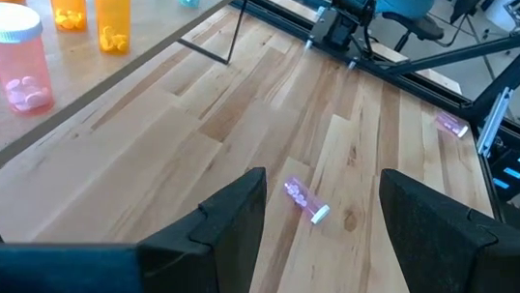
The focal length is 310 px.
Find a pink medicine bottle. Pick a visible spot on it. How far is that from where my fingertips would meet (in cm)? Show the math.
Where the fingertips would meet: at (329, 183), depth ≈ 11.0 cm
Pink medicine bottle: at (18, 63), depth ≈ 17.2 cm
Forward = object depth - fingertip depth = 17.2 - 11.0 = 6.2 cm
Right of the fingertips ≈ -16.7 cm
Down from the fingertips ≈ -5.6 cm
Straight-line distance = sqrt(forward^2 + right^2 + down^2) = sqrt(6.2^2 + (-16.7)^2 + (-5.6)^2) = 18.7 cm
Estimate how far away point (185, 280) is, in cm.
4.4
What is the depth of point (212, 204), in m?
0.075
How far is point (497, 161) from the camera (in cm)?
76.7
